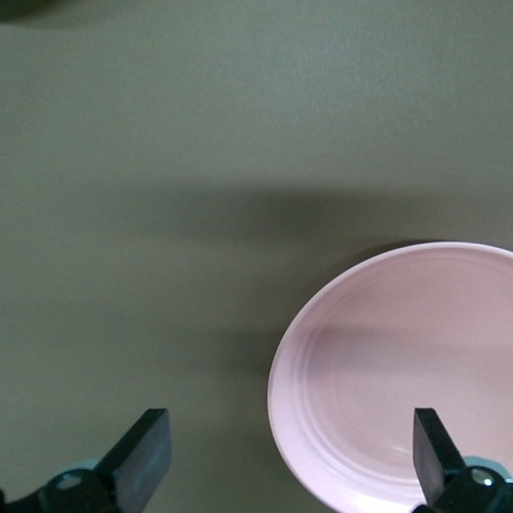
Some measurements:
**After going 50 millimeters forward, am I still short of the pink plate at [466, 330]?
a. No
b. Yes**
b

**Where do I need to move, side to side and up and down, to be pointing at the pink plate?
a. right: 101 millimeters, then up: 12 millimeters
b. left: 101 millimeters, then up: 12 millimeters**
a

